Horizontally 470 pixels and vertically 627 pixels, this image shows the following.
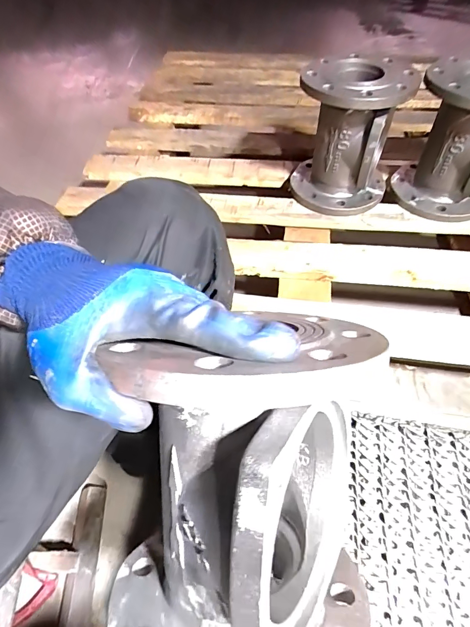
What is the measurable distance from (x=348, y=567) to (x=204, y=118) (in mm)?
1069

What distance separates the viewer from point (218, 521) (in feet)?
0.66

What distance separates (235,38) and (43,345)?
106.56 inches

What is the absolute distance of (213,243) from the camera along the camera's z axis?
0.32 metres

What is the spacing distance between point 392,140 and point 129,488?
911 millimetres

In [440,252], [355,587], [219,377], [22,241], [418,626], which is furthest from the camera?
[440,252]

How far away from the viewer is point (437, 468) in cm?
41.5

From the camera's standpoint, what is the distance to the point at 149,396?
0.17 m

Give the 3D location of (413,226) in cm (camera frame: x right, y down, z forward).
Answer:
(34.0, -16.6, 69.5)

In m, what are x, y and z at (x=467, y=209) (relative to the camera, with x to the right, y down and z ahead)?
(0.455, -0.203, 0.713)

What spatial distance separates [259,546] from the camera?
16.5 cm

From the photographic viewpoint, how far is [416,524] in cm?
38.4

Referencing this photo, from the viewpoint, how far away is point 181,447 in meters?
0.23

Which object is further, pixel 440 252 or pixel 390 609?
pixel 440 252

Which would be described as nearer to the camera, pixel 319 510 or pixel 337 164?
pixel 319 510

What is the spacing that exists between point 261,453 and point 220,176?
777 mm

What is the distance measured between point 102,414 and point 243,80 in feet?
3.98

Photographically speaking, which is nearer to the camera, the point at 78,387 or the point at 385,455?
the point at 78,387

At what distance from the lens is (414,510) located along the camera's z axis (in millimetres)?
392

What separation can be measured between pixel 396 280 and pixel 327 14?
1.53 m

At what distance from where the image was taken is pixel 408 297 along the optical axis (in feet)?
2.10

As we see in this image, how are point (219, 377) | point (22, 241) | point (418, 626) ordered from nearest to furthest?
point (219, 377), point (22, 241), point (418, 626)

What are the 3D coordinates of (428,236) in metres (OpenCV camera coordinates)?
(0.358, -0.142, 0.673)
